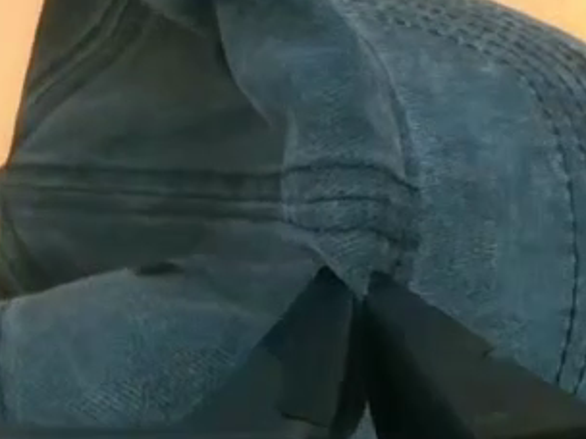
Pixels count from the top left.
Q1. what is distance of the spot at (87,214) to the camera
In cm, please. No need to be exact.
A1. 13 centimeters

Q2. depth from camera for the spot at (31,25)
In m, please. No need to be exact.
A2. 0.17 meters

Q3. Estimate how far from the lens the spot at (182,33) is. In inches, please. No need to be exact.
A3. 5 inches

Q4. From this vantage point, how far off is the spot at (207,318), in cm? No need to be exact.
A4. 10 centimeters

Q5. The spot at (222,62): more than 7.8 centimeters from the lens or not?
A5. Yes

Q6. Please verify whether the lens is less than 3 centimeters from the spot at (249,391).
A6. No

